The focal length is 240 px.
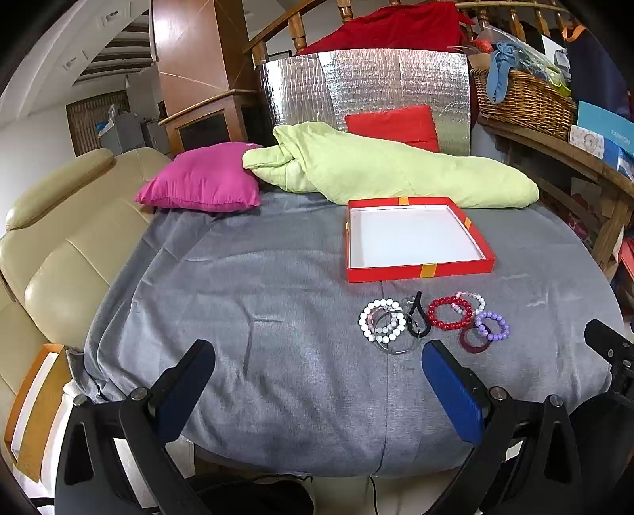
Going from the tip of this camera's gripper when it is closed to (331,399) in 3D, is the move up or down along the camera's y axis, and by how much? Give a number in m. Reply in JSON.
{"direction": "down", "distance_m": 0.116}

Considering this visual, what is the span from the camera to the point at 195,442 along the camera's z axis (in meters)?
0.244

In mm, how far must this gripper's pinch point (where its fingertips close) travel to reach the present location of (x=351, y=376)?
177

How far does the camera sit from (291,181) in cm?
62.8

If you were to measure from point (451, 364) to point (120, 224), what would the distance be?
814 millimetres

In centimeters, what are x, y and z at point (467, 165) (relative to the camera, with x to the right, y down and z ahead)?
(42.3, -29.9, 54.1)

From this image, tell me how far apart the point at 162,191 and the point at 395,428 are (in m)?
0.775

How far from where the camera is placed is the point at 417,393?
0.243 metres

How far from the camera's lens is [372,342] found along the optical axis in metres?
0.304

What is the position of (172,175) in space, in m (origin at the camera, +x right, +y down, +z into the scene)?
(-0.427, -0.286, 0.586)

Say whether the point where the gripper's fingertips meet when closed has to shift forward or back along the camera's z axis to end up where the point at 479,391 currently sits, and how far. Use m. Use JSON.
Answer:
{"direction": "back", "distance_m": 0.068}

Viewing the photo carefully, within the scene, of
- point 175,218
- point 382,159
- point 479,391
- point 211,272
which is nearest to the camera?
point 479,391

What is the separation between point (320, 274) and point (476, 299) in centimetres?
26.5

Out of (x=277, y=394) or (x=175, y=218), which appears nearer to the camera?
(x=277, y=394)

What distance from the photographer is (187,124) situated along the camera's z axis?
872 mm

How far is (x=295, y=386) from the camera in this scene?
28.0cm

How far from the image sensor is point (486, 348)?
25.3cm

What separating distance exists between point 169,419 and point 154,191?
733mm

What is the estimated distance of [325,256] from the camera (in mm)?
467

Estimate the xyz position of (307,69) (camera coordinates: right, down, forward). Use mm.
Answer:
(-44, -944, 838)

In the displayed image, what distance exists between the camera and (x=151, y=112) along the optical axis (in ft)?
9.789

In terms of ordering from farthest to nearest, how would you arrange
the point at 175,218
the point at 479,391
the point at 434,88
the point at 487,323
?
the point at 434,88 > the point at 175,218 > the point at 487,323 > the point at 479,391

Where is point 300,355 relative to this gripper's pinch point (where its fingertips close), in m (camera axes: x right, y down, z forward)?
(-0.021, 0.075, 0.178)

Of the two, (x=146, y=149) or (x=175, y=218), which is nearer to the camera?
(x=175, y=218)

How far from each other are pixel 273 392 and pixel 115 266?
55.9 cm

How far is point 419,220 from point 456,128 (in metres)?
0.797
